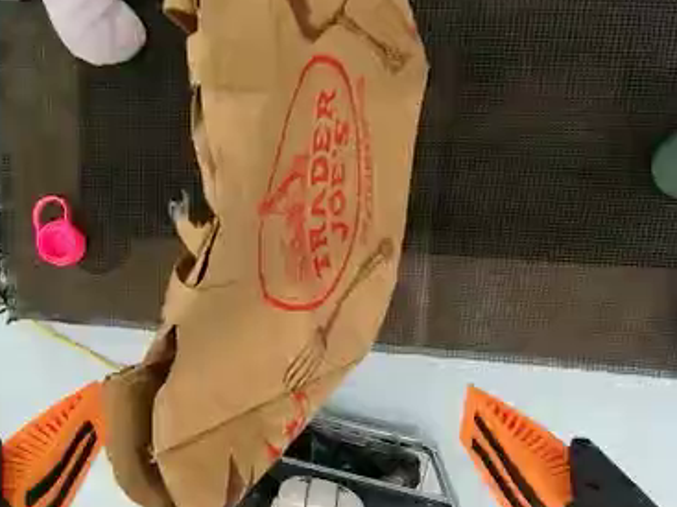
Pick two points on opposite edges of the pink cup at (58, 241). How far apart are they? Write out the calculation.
Physical size ≈ 8.6 cm
Edge pixels: (39, 201), (70, 264)
Size in the image = sqrt((70 - 39)^2 + (264 - 201)^2) = 70 px
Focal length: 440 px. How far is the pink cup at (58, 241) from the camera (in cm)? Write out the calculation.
Distance = focal length * physical size / size in the image = 440 * 8.6 / 70 = 54.1 cm
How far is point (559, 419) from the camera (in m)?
1.176
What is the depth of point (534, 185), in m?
0.469
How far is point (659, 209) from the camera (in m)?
0.456
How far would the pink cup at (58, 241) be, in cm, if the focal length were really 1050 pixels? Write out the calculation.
Distance = focal length * physical size / size in the image = 1050 * 8.6 / 70 = 129.0 cm
